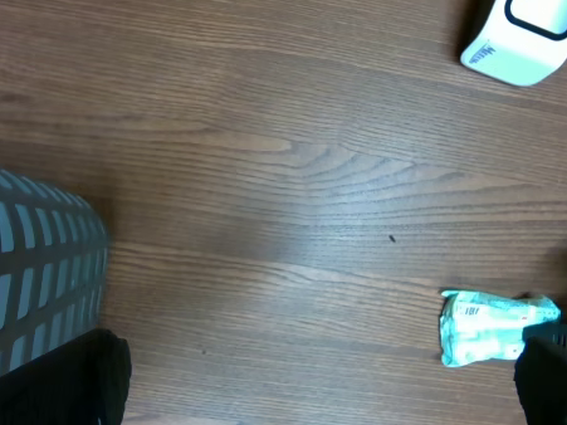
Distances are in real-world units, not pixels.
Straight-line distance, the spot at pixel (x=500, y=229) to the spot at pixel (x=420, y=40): 219 mm.
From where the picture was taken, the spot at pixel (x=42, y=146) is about 403 mm away.
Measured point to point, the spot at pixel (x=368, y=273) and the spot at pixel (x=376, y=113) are 165 mm apart.
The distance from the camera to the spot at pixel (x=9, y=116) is 401 mm.
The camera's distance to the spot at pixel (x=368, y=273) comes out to 415 mm.
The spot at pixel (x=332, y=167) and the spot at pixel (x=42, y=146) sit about 277 mm from each other.
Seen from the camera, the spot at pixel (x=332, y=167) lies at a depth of 413 mm.
